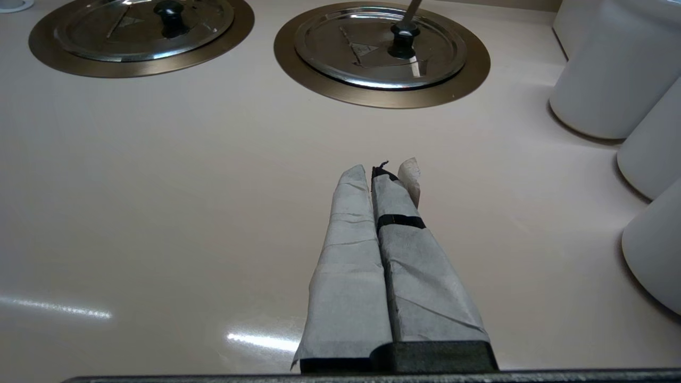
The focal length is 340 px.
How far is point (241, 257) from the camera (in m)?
0.252
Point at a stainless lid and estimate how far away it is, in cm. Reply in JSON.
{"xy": [380, 47], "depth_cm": 45.0}
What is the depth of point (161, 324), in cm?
21.9
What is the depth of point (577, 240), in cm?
27.4
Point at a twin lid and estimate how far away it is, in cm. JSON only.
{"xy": [143, 21], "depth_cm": 46.8}
